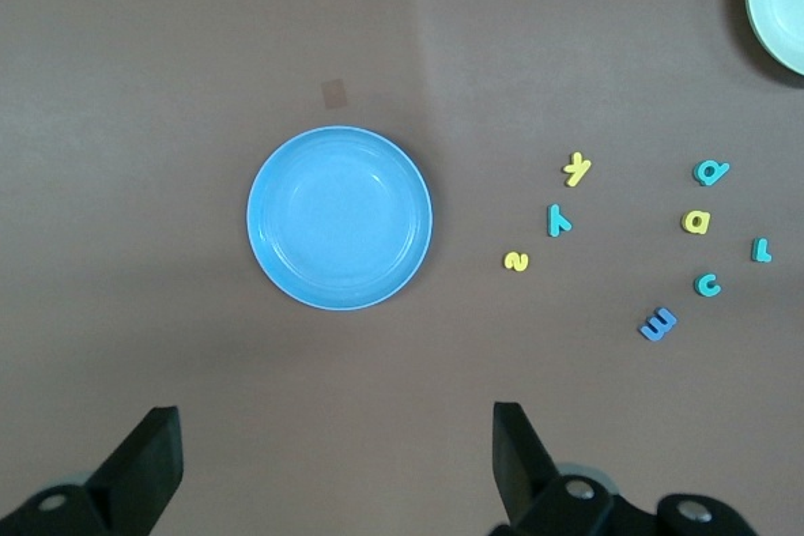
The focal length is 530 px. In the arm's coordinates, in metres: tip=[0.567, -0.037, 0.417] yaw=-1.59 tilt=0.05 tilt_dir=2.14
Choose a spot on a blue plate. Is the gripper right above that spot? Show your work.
Blue plate: pixel (339, 208)
Where the gripper would land: (378, 229)
Gap right in the image: about -0.042 m
Gap up in the image: about 0.023 m
Image right, in the arm's axes = (cos(yaw), sin(yaw)) = (cos(-1.59), sin(-1.59)) = (-0.019, -1.000)
Image up, in the arm's axes = (-sin(yaw), cos(yaw)) = (1.000, -0.019)
Move = gap right * image right + gap up * image up = -0.042 * (-0.019, -1.000) + 0.023 * (1.000, -0.019) = (0.024, 0.042) m
Goal = tip + move = (0.567, -0.037) + (0.024, 0.042) = (0.591, 0.005) m
Distance to move = sqrt(0.024^2 + 0.042^2) = 0.048 m
Lined up (within 0.02 m)? 0.048 >= 0.02, so no
